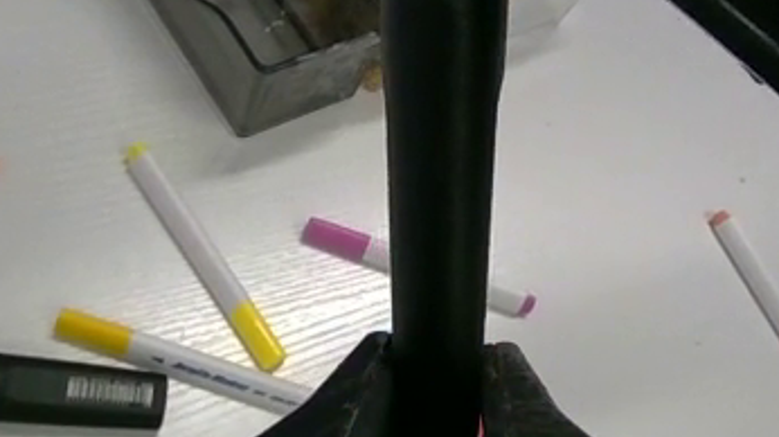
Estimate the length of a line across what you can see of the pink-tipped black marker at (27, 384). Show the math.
Real span ≈ 2.5 cm
Endpoints: (25, 421), (29, 356)
Span in the image = √((29 − 25)² + (421 − 356)²) = 65 px
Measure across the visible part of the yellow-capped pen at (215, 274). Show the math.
Real span ≈ 12.3 cm
Endpoints: (130, 147), (276, 366)
Span in the image = √((276 − 130)² + (366 − 147)²) = 263 px
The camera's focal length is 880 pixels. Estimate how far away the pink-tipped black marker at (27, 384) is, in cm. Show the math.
Depth = focal length × real span ÷ span in the image = 880 × 2.5 ÷ 65 = 33.8 cm
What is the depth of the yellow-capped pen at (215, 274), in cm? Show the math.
Depth = focal length × real span ÷ span in the image = 880 × 12.3 ÷ 263 = 41.2 cm
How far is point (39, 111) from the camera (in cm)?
40.2
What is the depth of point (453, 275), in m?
0.120
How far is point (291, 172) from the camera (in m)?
0.441
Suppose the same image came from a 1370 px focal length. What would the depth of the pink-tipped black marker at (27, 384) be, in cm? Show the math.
Depth = focal length × real span ÷ span in the image = 1370 × 2.5 ÷ 65 = 52.7 cm
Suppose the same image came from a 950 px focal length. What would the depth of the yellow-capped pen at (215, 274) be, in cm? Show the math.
Depth = focal length × real span ÷ span in the image = 950 × 12.3 ÷ 263 = 44.4 cm
